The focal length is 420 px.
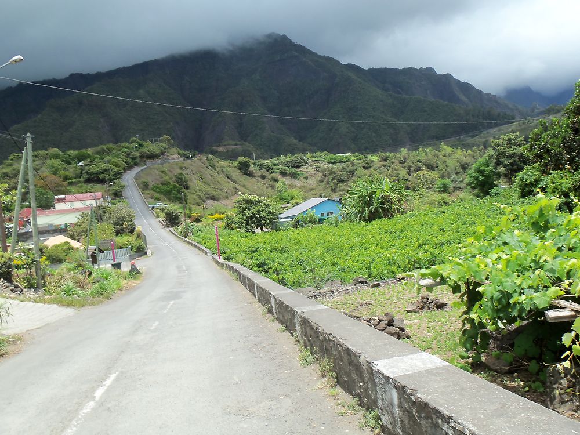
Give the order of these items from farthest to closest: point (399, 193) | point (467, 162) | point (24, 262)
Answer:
point (467, 162)
point (399, 193)
point (24, 262)

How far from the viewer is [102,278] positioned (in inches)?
754

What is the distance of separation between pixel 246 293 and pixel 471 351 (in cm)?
846

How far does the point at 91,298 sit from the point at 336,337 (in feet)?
45.0

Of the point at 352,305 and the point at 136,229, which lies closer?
the point at 352,305

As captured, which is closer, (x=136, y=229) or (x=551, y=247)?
(x=551, y=247)

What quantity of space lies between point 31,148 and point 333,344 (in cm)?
1940

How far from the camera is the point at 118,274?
75.3 feet

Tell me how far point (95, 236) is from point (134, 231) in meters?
25.4

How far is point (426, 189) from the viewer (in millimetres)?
54219

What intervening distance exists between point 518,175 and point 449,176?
44485 mm

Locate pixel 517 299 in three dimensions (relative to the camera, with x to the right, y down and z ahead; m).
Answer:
(1.66, 0.60, 3.07)

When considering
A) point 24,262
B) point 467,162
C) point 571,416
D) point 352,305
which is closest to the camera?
point 571,416

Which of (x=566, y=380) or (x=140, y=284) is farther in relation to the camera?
(x=140, y=284)

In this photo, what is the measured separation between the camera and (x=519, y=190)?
24000mm

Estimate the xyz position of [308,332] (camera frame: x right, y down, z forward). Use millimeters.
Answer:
(218, 1373, 4996)

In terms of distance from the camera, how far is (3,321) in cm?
1040

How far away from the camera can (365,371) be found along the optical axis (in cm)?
330

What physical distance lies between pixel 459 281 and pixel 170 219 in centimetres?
7314

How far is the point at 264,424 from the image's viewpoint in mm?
3445

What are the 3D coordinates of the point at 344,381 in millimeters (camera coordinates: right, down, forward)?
(497, 1484, 3795)

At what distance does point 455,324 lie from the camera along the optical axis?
18.2 ft

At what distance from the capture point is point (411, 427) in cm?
260
